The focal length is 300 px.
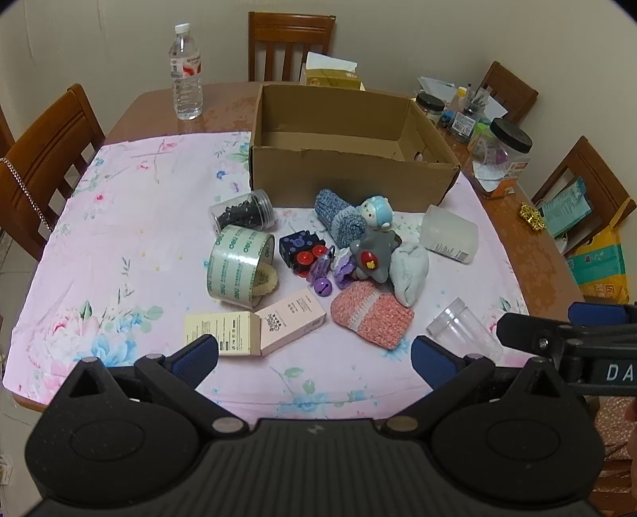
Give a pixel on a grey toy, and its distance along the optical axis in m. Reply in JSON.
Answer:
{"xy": [372, 255], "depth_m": 0.295}

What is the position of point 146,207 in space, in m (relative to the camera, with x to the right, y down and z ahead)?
(-0.253, -0.089, 0.388)

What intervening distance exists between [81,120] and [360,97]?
629 mm

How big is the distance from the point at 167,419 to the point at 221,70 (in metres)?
1.53

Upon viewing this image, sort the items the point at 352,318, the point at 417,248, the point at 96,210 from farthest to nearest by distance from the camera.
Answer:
the point at 96,210 > the point at 417,248 > the point at 352,318

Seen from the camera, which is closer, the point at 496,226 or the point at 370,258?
the point at 370,258

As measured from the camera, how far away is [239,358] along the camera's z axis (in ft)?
0.96

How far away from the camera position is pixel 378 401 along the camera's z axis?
28.5 centimetres

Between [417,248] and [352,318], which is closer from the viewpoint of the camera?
[352,318]

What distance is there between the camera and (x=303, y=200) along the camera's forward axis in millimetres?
408

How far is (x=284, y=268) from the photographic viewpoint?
363 mm

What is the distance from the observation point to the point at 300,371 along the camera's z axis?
294mm

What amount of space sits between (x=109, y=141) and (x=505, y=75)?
1653 mm

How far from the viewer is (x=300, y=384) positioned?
0.29 meters

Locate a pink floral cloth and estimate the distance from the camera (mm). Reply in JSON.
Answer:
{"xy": [131, 223], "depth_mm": 370}

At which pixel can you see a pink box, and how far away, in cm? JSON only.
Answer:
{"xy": [293, 320], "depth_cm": 29.5}

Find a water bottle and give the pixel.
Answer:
[185,74]

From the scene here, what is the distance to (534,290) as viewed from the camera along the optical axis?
0.40 metres

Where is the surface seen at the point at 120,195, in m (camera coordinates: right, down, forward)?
(-0.318, -0.117, 0.398)

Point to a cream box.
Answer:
[221,332]

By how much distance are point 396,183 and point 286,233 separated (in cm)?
16.6

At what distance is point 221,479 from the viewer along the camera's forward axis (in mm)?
42
